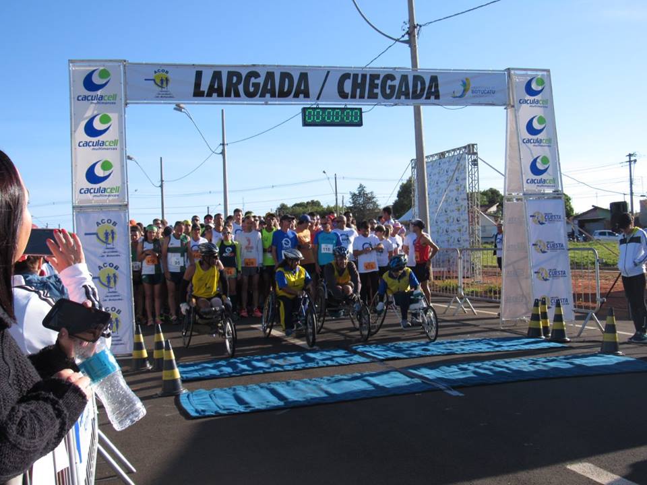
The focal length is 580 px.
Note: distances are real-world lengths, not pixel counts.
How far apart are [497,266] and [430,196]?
533 cm

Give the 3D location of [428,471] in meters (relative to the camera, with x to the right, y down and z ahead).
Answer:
(0.79, 1.74, 4.38)

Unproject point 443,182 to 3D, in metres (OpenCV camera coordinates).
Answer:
(4.80, -2.42, 23.16)

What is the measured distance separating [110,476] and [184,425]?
1.15 metres

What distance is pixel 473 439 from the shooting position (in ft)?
16.5

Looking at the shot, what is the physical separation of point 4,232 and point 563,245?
10.4 metres

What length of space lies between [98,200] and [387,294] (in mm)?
4864

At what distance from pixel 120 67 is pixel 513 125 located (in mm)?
7067

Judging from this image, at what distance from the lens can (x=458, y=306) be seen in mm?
13172

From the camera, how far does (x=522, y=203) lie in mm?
10984

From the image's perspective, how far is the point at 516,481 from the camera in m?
4.16

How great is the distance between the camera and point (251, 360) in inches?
335

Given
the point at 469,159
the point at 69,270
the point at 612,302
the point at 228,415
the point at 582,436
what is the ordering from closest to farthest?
the point at 69,270 → the point at 582,436 → the point at 228,415 → the point at 612,302 → the point at 469,159

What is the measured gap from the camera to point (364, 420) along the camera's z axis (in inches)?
222

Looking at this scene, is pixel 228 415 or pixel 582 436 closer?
pixel 582 436

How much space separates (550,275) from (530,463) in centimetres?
674

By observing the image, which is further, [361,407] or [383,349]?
[383,349]

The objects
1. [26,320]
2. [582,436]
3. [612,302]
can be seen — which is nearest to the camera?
[26,320]

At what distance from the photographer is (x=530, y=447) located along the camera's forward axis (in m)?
4.81

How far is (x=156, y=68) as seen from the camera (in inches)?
369

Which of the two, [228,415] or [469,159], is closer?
[228,415]

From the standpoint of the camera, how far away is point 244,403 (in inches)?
250

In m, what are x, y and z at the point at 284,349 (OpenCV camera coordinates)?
(-0.64, 1.74, 9.39)
